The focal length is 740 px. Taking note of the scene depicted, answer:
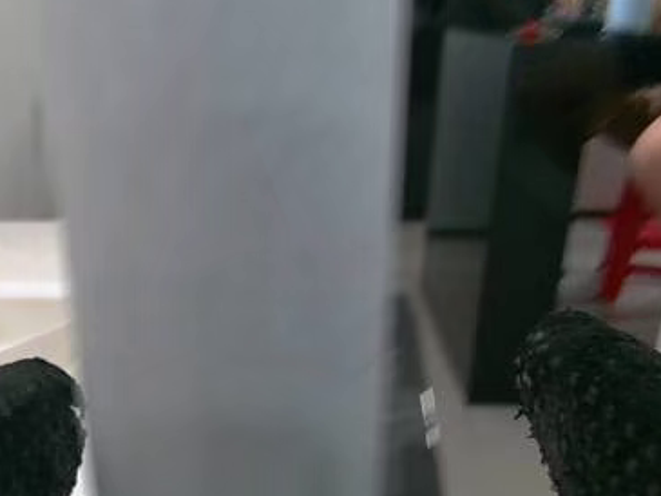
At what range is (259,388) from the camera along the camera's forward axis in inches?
3.46

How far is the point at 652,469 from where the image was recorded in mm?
73

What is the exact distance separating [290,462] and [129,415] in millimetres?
21

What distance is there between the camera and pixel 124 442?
9.1 centimetres

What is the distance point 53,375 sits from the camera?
90mm

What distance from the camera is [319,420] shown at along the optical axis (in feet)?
0.30

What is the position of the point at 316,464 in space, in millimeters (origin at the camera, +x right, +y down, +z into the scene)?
(-2, 27, 92)

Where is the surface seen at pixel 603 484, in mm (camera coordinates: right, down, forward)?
(29, 25, 79)

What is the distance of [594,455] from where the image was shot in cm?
8.2

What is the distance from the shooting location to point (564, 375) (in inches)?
3.57

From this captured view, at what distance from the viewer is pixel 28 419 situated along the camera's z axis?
80 millimetres

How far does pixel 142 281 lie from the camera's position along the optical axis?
3.64 inches

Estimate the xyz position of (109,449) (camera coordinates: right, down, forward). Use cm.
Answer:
(-2.9, 2.6, 9.2)

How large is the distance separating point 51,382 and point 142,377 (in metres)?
0.01
